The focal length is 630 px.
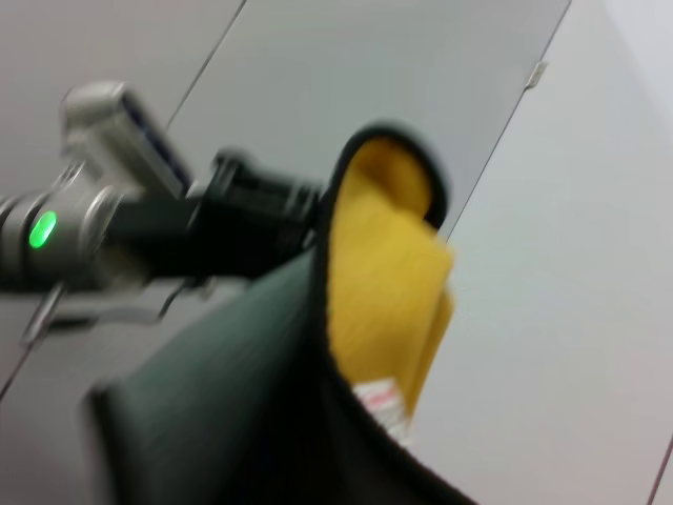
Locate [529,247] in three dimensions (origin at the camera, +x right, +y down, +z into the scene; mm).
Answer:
(218, -8, 750)

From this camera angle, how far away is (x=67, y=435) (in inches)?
24.99

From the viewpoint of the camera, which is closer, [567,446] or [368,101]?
[567,446]

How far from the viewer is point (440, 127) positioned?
0.846m

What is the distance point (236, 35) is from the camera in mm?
702

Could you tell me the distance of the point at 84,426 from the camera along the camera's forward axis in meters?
0.641

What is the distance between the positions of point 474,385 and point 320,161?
0.316 m

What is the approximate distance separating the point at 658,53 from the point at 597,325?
35.2cm

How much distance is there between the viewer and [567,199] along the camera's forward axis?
745 mm

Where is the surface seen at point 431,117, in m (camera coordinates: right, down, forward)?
(0.115, -0.180, 0.838)

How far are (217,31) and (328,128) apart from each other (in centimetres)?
16.7

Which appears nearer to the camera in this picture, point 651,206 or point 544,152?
point 651,206

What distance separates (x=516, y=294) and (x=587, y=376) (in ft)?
0.459

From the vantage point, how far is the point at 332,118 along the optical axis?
769 mm

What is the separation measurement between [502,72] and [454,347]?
39.4cm

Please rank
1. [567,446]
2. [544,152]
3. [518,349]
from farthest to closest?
[544,152] > [518,349] > [567,446]

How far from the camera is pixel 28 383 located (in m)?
0.615

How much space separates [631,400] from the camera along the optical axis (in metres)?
0.570

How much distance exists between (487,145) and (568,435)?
1.409 feet

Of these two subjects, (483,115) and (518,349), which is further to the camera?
(483,115)

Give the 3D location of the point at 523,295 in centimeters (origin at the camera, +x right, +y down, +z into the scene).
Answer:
(20.2, 4.6, 72.1)

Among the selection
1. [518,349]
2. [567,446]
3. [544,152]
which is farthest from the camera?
[544,152]

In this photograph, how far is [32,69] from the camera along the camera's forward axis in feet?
1.993
